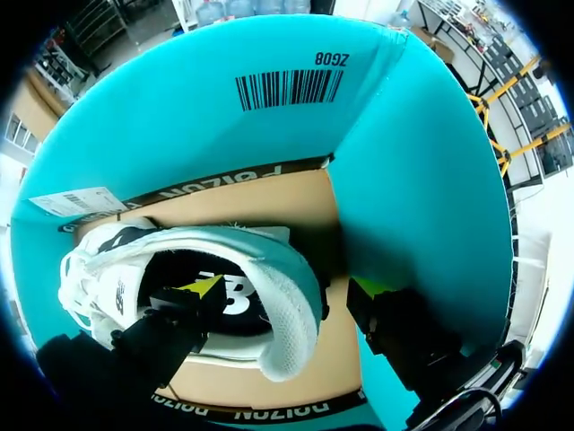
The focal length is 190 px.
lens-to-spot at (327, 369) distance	150 mm.
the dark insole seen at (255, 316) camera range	116 mm.
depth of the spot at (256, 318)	116 mm.
